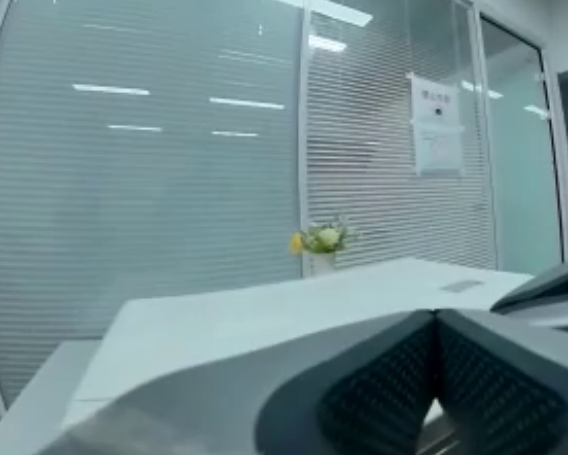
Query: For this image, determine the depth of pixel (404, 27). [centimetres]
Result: Looks like 118.7 centimetres.
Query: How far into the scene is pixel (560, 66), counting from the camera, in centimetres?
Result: Close to 148.6 centimetres.
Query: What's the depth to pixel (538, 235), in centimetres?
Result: Approximately 162.2 centimetres.
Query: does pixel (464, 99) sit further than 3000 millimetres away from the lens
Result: nope
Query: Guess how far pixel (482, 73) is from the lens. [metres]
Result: The depth is 1.310 metres.
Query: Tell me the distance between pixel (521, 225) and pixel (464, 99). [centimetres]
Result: About 91.3 centimetres apart.
